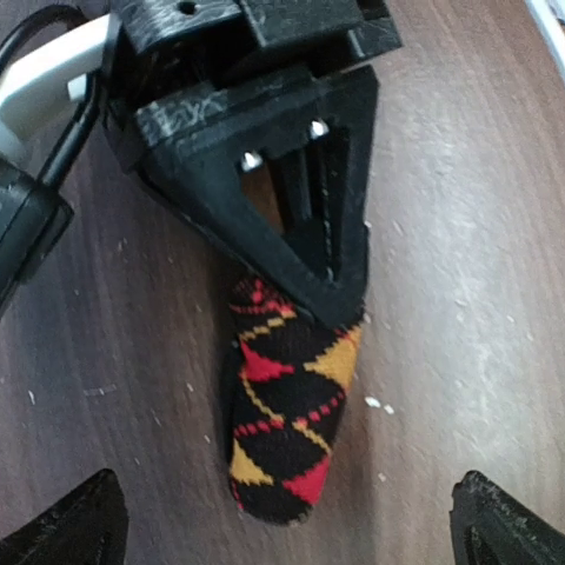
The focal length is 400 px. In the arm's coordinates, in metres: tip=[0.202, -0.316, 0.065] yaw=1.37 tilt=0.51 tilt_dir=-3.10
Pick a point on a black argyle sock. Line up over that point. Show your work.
Black argyle sock: pixel (292, 412)
Going straight down, the gripper lands at: (299, 467)
Offset right in the picture ≈ -0.002 m
Offset up in the picture ≈ 0.019 m
Picture right, in the arm's axes = (cos(yaw), sin(yaw)) = (cos(1.37), sin(1.37)) = (0.199, 0.980)
Picture up, in the arm's axes = (-sin(yaw), cos(yaw)) = (-0.980, 0.199)
Move = offset right · picture right + offset up · picture up = -0.002 · (0.199, 0.980) + 0.019 · (-0.980, 0.199) = (-0.019, 0.002) m
New position = tip + move = (0.202, -0.316) + (-0.019, 0.002) = (0.183, -0.314) m
Distance to move = √((-0.019)² + 0.002²) = 0.019 m
Lined up to begin with (within 0.02 m)? 0.019 < 0.02, so yes
